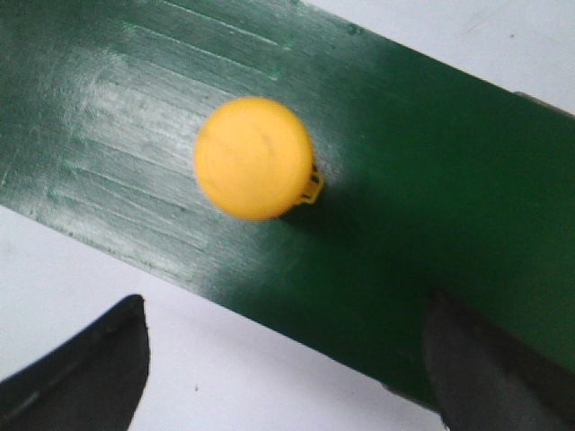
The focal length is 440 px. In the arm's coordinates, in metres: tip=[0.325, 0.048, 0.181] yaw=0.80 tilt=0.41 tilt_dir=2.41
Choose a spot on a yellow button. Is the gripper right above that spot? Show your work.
Yellow button: at (256, 171)
Spot straight below the gripper: (297, 282)
Error right in the image ~ -0.008 m
Error up in the image ~ 0.040 m
Image right, in the arm's axes = (cos(yaw), sin(yaw)) = (cos(0.80), sin(0.80)) = (0.697, 0.717)
Image up, in the arm's axes = (-sin(yaw), cos(yaw)) = (-0.717, 0.697)
Move = error right * image right + error up * image up = -0.008 * (0.697, 0.717) + 0.040 * (-0.717, 0.697) = (-0.034, 0.022) m
New position = tip + move = (0.325, 0.048) + (-0.034, 0.022) = (0.291, 0.070) m
Length of the move = sqrt((-0.034)**2 + 0.022**2) = 0.040 m
Lined up (within 0.02 m)? 0.040 >= 0.02, so no
